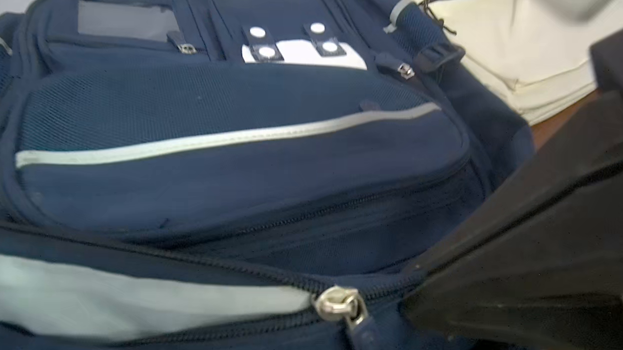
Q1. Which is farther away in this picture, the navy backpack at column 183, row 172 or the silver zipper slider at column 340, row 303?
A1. navy backpack

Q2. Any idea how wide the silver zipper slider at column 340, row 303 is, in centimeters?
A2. 1.4

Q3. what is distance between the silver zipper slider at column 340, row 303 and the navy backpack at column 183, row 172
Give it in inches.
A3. 3.7

